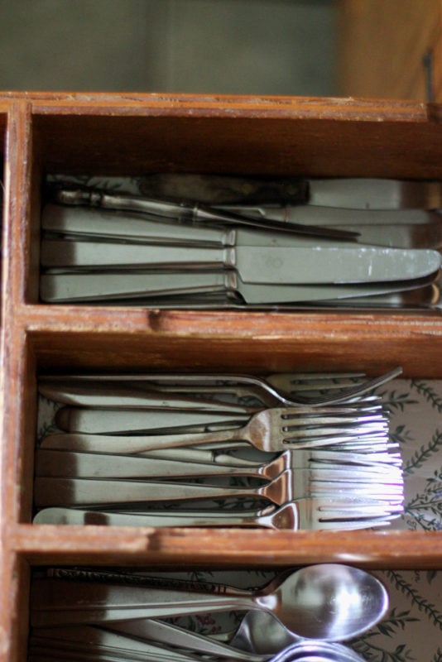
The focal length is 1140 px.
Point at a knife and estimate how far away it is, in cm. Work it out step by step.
Position in the image: (186, 211)
Edge pixels: (57, 194), (353, 236)
Size in the image = √((353 − 57)² + (236 − 194)²) = 299 px
Real size ≈ 16.5 cm
Distance = focal length × real size ÷ size in the image = 1140 × 16.5 ÷ 299 = 62.9 cm
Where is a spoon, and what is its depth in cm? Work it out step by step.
Position in the image: (284, 598)
Edge pixels: (33, 603), (386, 601)
Size in the image = √((386 − 33)² + (603 − 601)²) = 353 px
Real size ≈ 18.0 cm
Distance = focal length × real size ÷ size in the image = 1140 × 18.0 ÷ 353 = 58.1 cm
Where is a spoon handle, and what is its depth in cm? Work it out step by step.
Position in the image: (122, 602)
Edge pixels: (31, 603), (254, 602)
Size in the image = √((254 − 31)² + (603 − 602)²) = 223 px
Real size ≈ 11.3 cm
Distance = focal length × real size ÷ size in the image = 1140 × 11.3 ÷ 223 = 57.8 cm
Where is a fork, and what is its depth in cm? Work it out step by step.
Position in the image: (198, 491)
Edge pixels: (34, 491), (401, 489)
Size in the image = √((401 − 34)² + (491 − 489)²) = 367 px
Real size ≈ 19.2 cm
Distance = focal length × real size ÷ size in the image = 1140 × 19.2 ÷ 367 = 59.6 cm
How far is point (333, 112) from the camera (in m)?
0.589
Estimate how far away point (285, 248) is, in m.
0.614
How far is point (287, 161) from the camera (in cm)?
64.2
